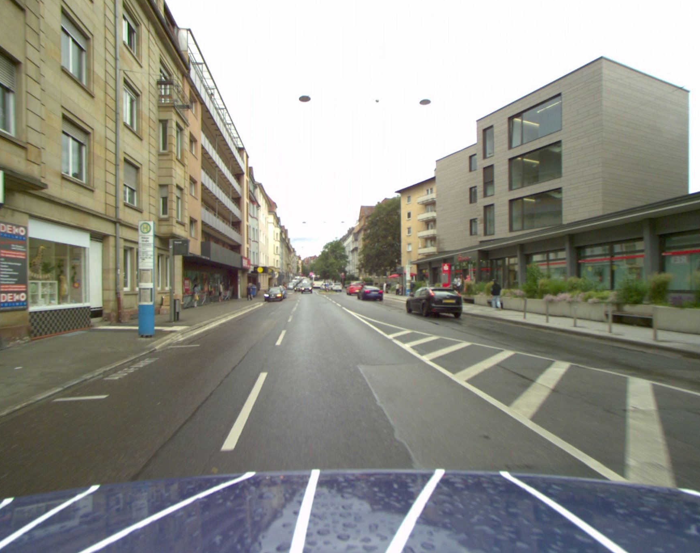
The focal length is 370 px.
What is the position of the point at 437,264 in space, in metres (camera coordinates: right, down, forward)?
(10.41, -1.42, 46.70)

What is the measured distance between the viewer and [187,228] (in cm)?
1968

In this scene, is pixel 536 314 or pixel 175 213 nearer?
pixel 175 213

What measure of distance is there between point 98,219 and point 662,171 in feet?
122

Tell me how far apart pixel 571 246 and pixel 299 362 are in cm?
2130

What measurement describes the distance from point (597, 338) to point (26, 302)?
16342mm

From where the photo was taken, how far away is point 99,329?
12200 mm

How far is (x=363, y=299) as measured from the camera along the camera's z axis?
35.2m

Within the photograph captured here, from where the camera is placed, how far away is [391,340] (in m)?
10.6

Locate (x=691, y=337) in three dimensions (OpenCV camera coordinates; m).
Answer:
(10.21, 1.86, 12.12)

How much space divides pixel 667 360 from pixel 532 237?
693 inches

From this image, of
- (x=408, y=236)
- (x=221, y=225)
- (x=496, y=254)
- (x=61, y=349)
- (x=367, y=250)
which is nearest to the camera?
(x=61, y=349)

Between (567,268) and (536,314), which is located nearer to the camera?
(536,314)

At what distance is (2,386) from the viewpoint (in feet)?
19.1

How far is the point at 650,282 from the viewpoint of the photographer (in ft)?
47.8

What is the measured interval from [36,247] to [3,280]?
4.16 metres

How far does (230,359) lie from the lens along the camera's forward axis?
8.16 m

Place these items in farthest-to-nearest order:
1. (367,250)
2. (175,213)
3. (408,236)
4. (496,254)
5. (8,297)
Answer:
(367,250)
(408,236)
(496,254)
(175,213)
(8,297)

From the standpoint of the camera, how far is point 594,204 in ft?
89.1

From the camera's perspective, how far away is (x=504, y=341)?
434 inches

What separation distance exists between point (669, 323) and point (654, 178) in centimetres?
2237

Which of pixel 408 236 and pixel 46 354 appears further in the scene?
pixel 408 236

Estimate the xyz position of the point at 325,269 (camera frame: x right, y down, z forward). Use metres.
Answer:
(-4.14, -1.00, 56.94)
